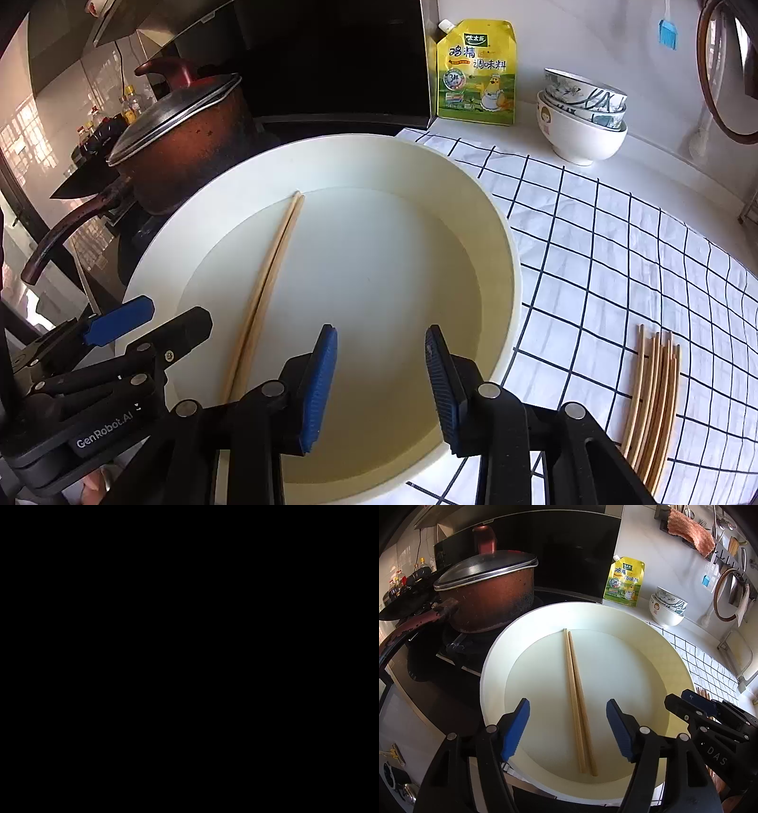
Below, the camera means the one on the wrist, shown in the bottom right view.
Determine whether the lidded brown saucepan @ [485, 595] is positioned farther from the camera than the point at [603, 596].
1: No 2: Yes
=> 1
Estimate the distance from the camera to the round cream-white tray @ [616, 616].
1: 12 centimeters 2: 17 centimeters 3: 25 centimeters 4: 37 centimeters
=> 3
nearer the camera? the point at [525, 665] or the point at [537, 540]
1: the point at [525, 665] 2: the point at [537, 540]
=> 1
